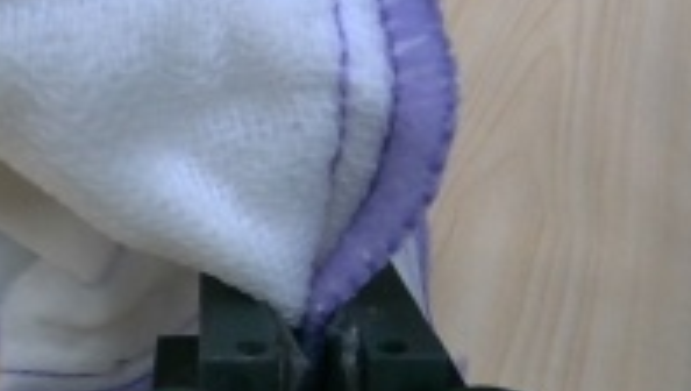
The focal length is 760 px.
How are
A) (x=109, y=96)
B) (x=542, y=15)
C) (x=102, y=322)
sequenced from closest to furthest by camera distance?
(x=109, y=96), (x=102, y=322), (x=542, y=15)

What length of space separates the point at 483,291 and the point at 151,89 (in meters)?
0.128

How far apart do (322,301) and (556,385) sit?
0.102m

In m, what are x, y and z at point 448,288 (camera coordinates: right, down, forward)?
(0.024, 0.022, 0.187)

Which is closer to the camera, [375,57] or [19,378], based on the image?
[375,57]

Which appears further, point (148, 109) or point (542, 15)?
point (542, 15)

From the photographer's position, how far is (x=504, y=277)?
19.5 centimetres

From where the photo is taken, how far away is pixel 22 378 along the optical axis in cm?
13.2

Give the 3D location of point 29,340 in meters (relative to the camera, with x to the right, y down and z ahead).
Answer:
(-0.059, 0.027, 0.134)

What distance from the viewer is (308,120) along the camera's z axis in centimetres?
8.7

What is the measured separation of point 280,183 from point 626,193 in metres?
0.167

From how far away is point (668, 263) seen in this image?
21.5cm

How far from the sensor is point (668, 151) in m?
0.250

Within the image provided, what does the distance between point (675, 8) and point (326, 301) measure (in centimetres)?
26.9

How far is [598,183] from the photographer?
9.07 inches

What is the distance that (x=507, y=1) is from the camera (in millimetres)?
287

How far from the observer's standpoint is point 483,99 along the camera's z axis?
243 mm

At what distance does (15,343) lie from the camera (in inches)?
5.27

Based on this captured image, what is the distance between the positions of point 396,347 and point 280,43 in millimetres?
35

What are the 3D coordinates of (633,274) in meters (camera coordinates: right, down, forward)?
(0.073, 0.021, 0.209)

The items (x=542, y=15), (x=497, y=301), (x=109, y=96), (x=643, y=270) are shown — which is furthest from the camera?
(x=542, y=15)

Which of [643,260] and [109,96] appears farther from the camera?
[643,260]
